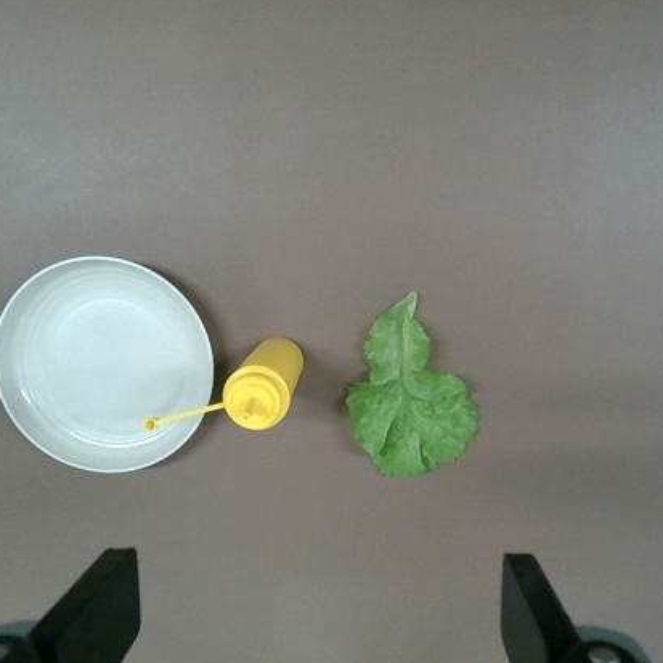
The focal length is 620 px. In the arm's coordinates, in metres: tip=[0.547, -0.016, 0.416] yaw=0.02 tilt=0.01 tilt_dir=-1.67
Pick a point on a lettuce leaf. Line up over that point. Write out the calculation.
Lettuce leaf: at (414, 418)
Spot straight below the gripper: (351, 349)
Offset right in the picture: about 0.058 m
Offset up in the picture: about -0.062 m
Picture right, in the arm's axes = (cos(yaw), sin(yaw)) = (cos(0.02), sin(0.02)) = (1.000, 0.020)
Picture up, in the arm's axes = (-sin(yaw), cos(yaw)) = (-0.020, 1.000)
Move = offset right * picture right + offset up * picture up = 0.058 * (1.000, 0.020) + (-0.062) * (-0.020, 1.000) = (0.059, -0.061) m
Target = tip + move = (0.547, -0.016) + (0.059, -0.061) = (0.606, -0.077) m
Length of the move = sqrt(0.059^2 + (-0.061)^2) = 0.085 m
Lined up already (within 0.02 m)? 0.085 >= 0.02, so no
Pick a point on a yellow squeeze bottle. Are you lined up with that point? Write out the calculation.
Yellow squeeze bottle: at (260, 387)
Spot straight below the gripper: (351, 349)
Offset right in the picture: about -0.060 m
Offset up in the picture: about -0.005 m
Picture right, in the arm's axes = (cos(yaw), sin(yaw)) = (cos(0.02), sin(0.02)) = (1.000, 0.020)
Picture up, in the arm's axes = (-sin(yaw), cos(yaw)) = (-0.020, 1.000)
Move = offset right * picture right + offset up * picture up = -0.060 * (1.000, 0.020) + (-0.005) * (-0.020, 1.000) = (-0.060, -0.006) m
Target = tip + move = (0.547, -0.016) + (-0.060, -0.006) = (0.487, -0.022) m
Length of the move = sqrt((-0.060)^2 + (-0.006)^2) = 0.060 m
Lined up (within 0.02 m)? 0.060 >= 0.02, so no
